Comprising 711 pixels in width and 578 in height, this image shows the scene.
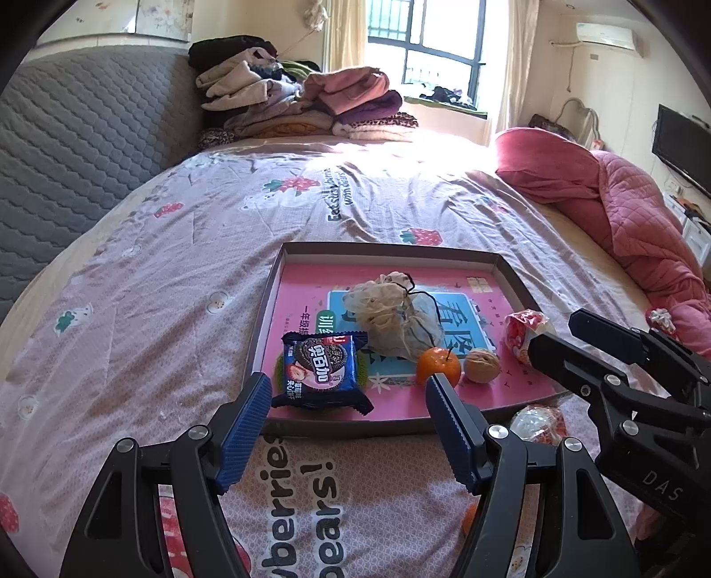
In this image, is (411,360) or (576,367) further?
(411,360)

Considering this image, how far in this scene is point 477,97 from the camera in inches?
92.70

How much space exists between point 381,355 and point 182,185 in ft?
2.02

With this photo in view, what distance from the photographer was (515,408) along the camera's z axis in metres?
0.18

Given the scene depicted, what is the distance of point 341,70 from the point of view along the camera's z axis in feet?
2.74

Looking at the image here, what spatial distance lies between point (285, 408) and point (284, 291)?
0.474 feet

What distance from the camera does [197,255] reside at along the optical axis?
0.34m

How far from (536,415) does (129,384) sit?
0.35 meters

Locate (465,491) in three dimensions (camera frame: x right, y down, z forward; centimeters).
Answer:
(8.2, 13.4, 15.2)

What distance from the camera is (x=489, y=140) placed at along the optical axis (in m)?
2.20

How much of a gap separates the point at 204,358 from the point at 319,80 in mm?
1161

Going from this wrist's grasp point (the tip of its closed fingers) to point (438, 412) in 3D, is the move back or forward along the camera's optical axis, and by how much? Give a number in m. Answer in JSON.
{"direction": "back", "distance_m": 0.031}

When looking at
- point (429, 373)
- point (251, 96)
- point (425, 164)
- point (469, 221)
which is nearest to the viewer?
point (429, 373)

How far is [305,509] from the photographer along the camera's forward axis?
14.6 centimetres

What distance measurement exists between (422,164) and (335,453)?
75.3 cm

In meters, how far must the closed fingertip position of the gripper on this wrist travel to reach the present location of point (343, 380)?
0.05

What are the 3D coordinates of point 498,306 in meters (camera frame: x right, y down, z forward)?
(0.182, 0.002, 0.306)

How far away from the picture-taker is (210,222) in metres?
0.41

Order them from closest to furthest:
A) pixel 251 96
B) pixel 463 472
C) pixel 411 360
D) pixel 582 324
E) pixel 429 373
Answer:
pixel 463 472
pixel 582 324
pixel 429 373
pixel 411 360
pixel 251 96

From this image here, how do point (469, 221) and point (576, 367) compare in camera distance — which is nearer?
point (576, 367)

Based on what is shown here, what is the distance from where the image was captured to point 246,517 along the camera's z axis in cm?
13.5

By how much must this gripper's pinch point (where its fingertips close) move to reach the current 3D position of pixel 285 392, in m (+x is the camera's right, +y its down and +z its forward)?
(-0.042, 0.023, 0.039)

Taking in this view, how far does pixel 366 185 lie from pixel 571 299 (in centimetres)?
45.1

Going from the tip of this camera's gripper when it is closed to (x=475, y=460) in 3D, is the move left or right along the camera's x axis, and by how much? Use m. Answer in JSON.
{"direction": "right", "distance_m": 0.037}

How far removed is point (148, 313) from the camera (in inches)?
10.10

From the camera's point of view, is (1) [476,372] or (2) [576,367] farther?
(1) [476,372]

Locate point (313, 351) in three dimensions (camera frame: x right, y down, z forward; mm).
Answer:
(-27, 34, 197)
